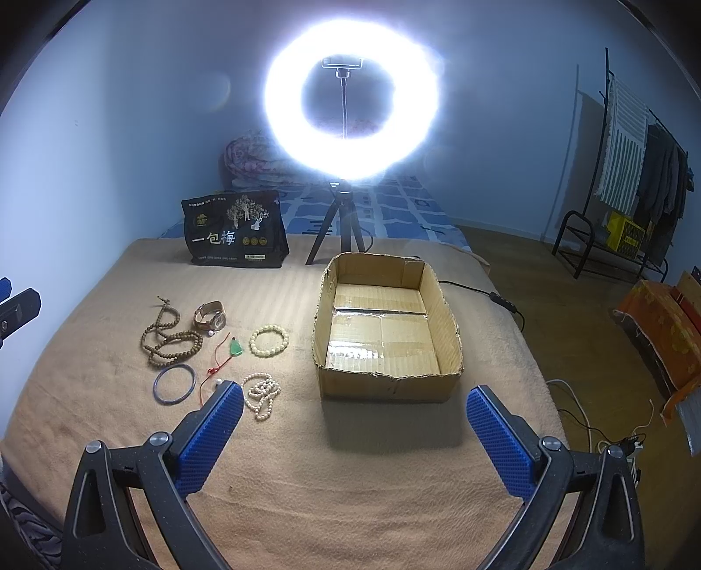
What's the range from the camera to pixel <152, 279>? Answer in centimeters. Pixel <152, 279> lies at roughly 49.4 centimeters from the camera.
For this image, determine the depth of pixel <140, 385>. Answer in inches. Measured from the camera, pixel <140, 385> is 11.5 inches away.
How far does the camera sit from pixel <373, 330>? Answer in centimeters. The camera sees pixel <373, 330> at a depth of 40.6 centimeters.
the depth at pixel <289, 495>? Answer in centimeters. The estimated depth of pixel <289, 495> from the camera is 21.7 centimeters.
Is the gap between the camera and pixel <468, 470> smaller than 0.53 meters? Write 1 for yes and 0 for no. 1
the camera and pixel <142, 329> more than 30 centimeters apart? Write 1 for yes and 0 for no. 1
